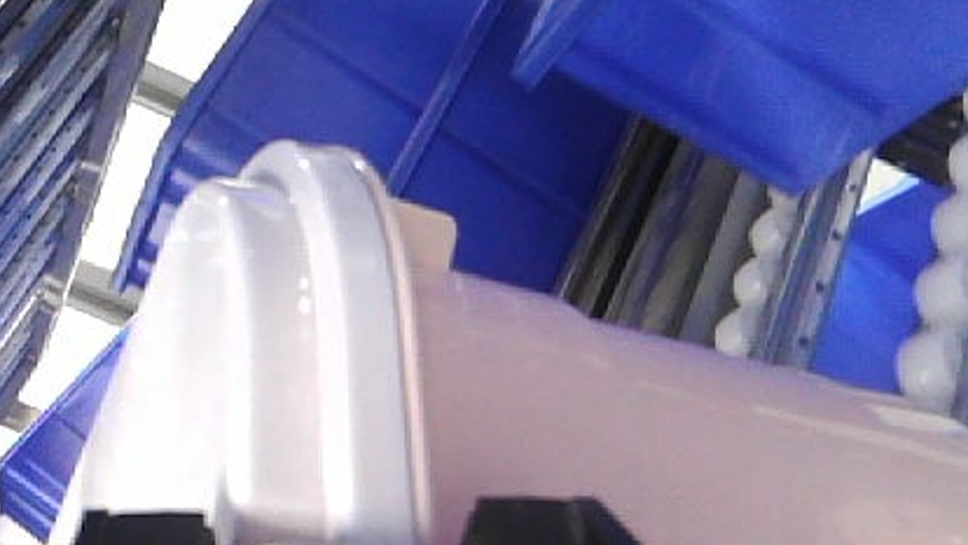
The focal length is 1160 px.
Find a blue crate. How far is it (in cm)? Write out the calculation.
Position in the image: (379, 40)
Opposite edges: (204, 74), (564, 254)
Size in pixels = √((564 − 204)² + (254 − 74)²) = 402 px
Actual size ≈ 29.5 cm
Depth = focal length × actual size ÷ size in pixels = 1160 × 29.5 ÷ 402 = 85.1 cm
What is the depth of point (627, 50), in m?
0.54
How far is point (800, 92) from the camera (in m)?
0.52
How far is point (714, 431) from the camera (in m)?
0.15
